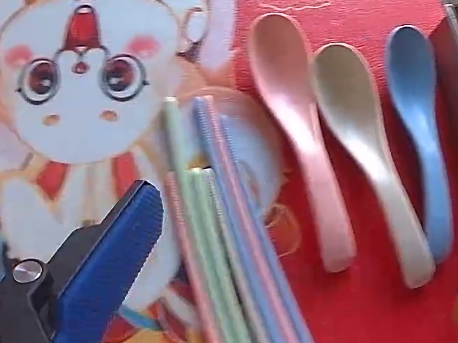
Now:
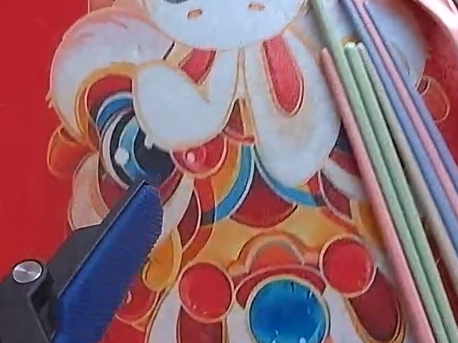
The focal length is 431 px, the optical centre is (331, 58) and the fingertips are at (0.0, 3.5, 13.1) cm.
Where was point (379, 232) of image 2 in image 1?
out of view
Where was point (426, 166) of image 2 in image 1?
[263, 303]
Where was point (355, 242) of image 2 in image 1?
out of view
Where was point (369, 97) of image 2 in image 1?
[209, 229]
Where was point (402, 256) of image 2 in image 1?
out of view
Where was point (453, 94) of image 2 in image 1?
[306, 224]
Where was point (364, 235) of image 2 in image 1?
out of view
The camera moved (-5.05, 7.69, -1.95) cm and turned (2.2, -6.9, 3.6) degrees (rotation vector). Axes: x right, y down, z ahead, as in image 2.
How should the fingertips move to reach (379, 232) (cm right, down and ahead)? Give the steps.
Match in image 1: out of view, so can't triangulate
Depth by eye ≈ 19.0 cm
Right of the camera ≈ 2.2 cm
Down from the camera ≈ 8.1 cm
From the fingertips = (right, down, depth) - fingertips = (2.2, 8.1, 19.0) - (0.0, 3.5, 13.1) = (2.2, 4.6, 5.9) cm
Would closing now pinch that exact spot? no
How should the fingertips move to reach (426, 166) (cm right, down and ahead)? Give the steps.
Match in image 1: (263, 303)
Lens distortion: too large to triangulate
Depth by eye ≈ 20.4 cm
Right of the camera ≈ 4.7 cm
Down from the camera ≈ 5.3 cm
From the fingertips = (right, down, depth) - fingertips = (4.7, 5.3, 20.4) - (0.0, 3.5, 13.1) = (4.7, 1.8, 7.3) cm
Would closing now pinch that exact spot? no
